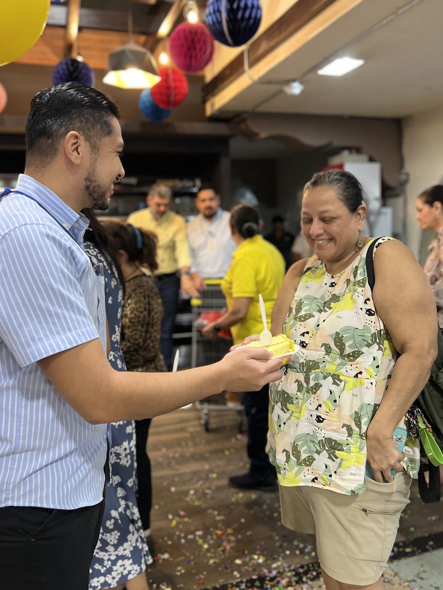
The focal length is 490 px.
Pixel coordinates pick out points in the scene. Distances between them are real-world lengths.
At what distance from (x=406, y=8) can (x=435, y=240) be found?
4.43 feet

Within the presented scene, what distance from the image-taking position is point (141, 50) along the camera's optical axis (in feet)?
10.8

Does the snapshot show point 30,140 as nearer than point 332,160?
Yes

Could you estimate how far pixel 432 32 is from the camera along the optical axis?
318 centimetres

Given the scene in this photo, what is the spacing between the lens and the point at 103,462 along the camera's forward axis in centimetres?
117

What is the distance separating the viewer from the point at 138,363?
85.5 inches

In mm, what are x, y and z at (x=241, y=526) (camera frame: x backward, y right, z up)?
(-2591, 101, -1209)

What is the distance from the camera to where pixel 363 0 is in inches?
107

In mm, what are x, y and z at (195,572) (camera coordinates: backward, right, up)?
(-2242, -118, -1251)

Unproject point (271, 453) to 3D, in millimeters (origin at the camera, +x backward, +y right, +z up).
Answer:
(-1638, 163, -523)

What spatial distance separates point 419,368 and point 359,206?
52 cm

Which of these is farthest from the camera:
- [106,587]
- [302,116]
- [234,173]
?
[234,173]

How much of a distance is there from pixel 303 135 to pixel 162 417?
339 cm

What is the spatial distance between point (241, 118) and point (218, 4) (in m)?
2.80

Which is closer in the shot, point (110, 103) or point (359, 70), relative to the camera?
point (110, 103)

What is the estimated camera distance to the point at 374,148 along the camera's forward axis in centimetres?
572

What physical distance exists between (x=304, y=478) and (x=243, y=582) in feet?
3.31

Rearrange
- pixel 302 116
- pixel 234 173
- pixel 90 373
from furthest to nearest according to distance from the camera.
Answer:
pixel 234 173
pixel 302 116
pixel 90 373

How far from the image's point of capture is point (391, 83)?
4325 mm

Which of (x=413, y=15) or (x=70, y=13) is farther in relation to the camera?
(x=70, y=13)

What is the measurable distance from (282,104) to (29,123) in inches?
170

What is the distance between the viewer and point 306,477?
1.44m

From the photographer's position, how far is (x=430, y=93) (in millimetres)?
4666
